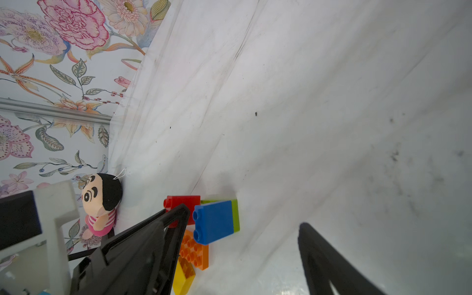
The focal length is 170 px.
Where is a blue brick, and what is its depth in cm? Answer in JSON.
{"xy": [212, 214], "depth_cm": 15.4}
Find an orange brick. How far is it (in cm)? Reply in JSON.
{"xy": [194, 251], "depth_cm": 21.8}
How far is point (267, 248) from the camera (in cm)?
15.7
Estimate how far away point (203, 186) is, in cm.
23.4
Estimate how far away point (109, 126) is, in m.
0.810
